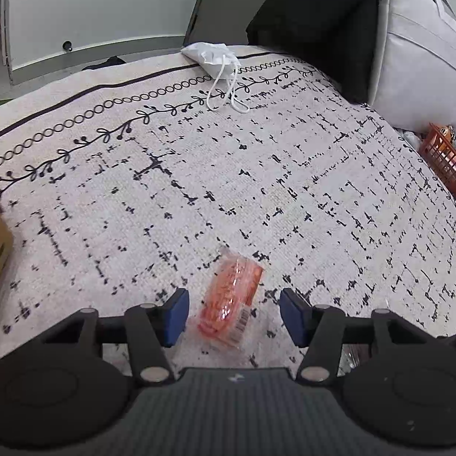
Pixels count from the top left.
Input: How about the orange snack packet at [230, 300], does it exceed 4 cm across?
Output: no
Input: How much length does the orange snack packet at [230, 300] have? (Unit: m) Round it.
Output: I'd put the orange snack packet at [230, 300] at 0.06 m.
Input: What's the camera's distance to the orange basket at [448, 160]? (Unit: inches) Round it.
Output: Somewhere near 14 in.
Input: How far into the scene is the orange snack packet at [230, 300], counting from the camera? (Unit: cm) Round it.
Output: Depth: 16 cm.
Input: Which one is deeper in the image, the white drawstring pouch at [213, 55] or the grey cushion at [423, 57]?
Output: The grey cushion is farther.
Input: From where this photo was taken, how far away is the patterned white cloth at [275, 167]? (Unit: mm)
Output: Looks like 247 mm.
